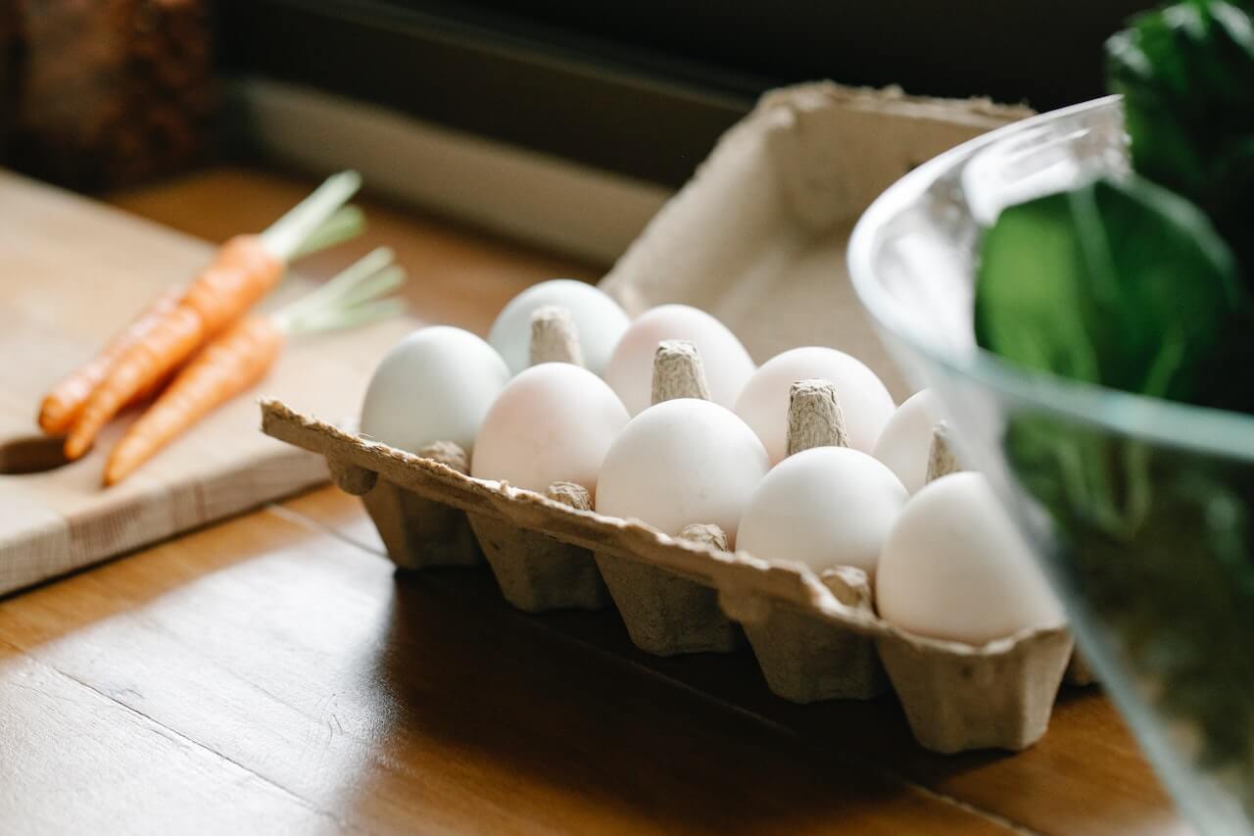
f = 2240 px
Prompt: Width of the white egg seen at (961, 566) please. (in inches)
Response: The width of the white egg seen at (961, 566) is 1.9 inches.

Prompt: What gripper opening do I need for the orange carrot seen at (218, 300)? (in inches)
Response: A gripper closing on the orange carrot seen at (218, 300) needs an opening of about 0.9 inches.

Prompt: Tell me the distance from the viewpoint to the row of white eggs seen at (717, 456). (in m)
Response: The range from the camera to the row of white eggs seen at (717, 456) is 0.627 meters.

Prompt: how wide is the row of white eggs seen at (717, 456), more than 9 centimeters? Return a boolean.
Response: false

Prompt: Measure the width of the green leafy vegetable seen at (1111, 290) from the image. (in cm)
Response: The real width of the green leafy vegetable seen at (1111, 290) is roughly 5.8 centimeters.

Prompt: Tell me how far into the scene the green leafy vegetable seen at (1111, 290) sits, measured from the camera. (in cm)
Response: From where the picture was taken, the green leafy vegetable seen at (1111, 290) is about 48.5 centimeters away.

